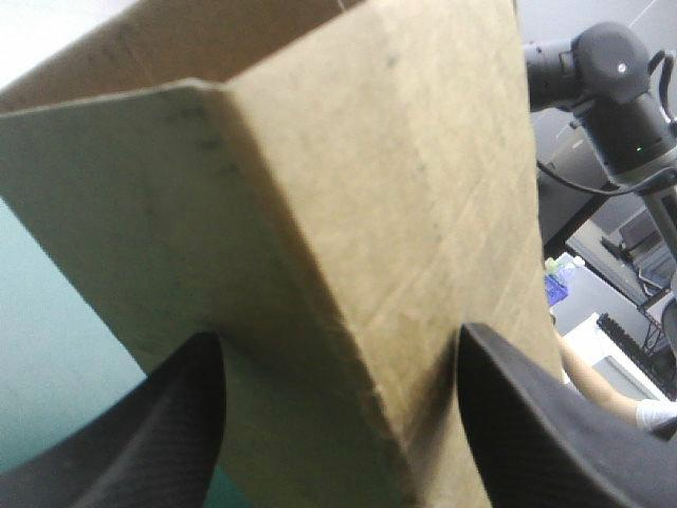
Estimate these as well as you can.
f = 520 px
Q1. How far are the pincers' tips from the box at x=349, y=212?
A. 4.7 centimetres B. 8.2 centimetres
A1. A. 4.7 centimetres

